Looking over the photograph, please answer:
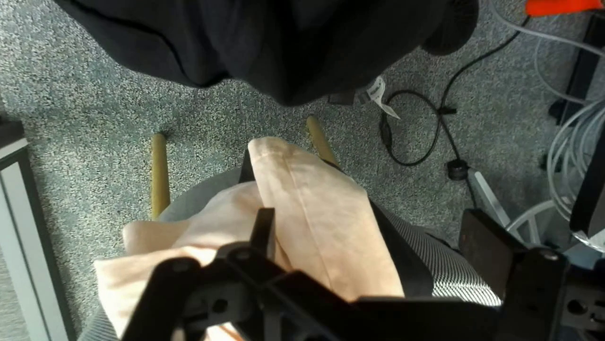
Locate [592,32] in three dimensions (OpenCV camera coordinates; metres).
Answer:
(0.927, -0.451, 1.120)

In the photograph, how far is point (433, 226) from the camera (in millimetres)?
1265

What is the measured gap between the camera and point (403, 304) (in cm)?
9.4

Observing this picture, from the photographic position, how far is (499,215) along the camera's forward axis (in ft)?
3.742

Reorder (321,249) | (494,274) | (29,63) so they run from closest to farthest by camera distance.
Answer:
(494,274)
(321,249)
(29,63)

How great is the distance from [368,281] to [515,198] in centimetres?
135.0

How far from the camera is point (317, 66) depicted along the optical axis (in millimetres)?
132

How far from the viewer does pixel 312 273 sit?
191 mm

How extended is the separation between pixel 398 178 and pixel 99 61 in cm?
92.4

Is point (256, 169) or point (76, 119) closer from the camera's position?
point (256, 169)

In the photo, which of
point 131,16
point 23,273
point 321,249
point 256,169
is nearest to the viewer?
point 131,16

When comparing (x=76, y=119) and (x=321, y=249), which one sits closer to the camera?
(x=321, y=249)

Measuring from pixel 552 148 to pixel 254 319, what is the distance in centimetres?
134.7

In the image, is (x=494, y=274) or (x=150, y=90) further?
(x=150, y=90)

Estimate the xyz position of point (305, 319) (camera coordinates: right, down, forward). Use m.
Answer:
(0.000, 0.034, 0.080)

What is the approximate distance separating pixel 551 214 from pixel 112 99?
155.2 centimetres

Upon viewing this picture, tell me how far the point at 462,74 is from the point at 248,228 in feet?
3.574

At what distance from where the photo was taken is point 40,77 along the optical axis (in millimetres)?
831

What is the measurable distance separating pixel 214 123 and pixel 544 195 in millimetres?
1245

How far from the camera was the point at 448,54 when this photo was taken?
1.064m

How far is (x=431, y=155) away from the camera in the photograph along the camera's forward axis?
116.5 cm

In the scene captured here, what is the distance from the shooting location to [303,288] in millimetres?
91

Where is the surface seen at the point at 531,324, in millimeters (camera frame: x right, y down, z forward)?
(50, 33, 77)
